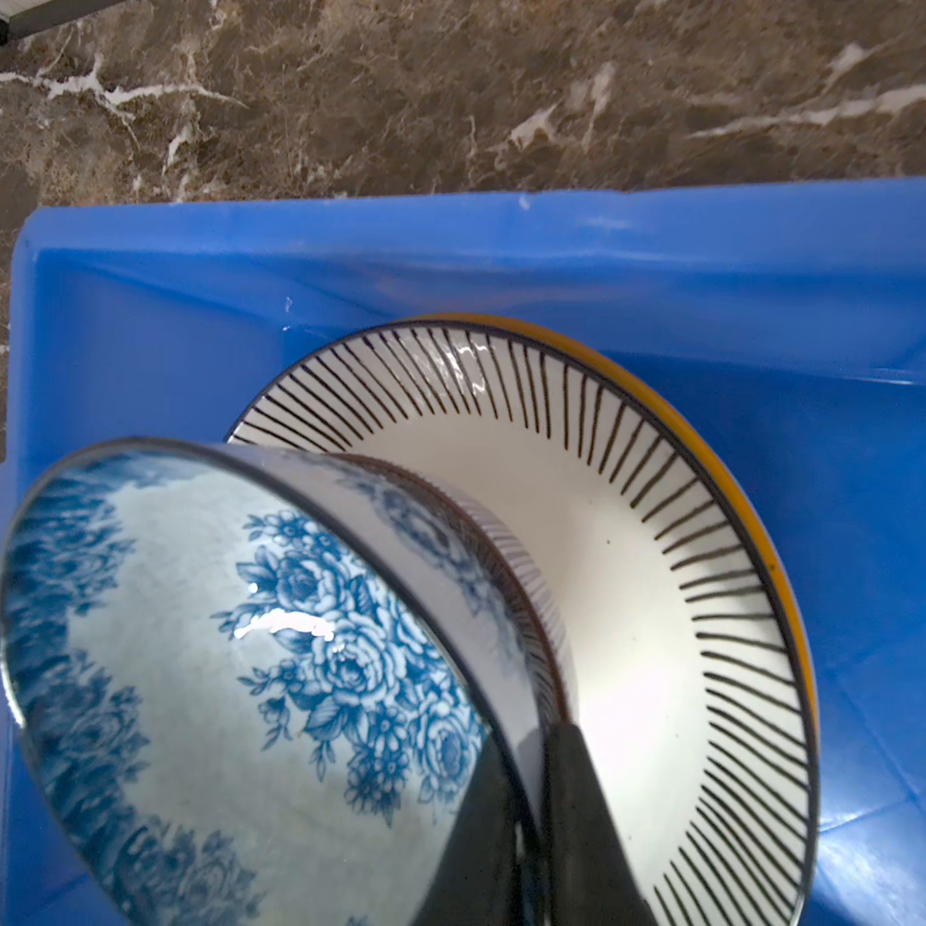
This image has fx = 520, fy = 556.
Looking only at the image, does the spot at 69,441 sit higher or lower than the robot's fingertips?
Higher.

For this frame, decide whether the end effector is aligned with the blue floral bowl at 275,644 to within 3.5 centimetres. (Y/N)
N.

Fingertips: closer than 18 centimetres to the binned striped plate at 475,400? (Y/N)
Y.

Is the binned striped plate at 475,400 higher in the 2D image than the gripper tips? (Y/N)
Y.

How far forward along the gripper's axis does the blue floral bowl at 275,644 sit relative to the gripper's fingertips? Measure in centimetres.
4.5

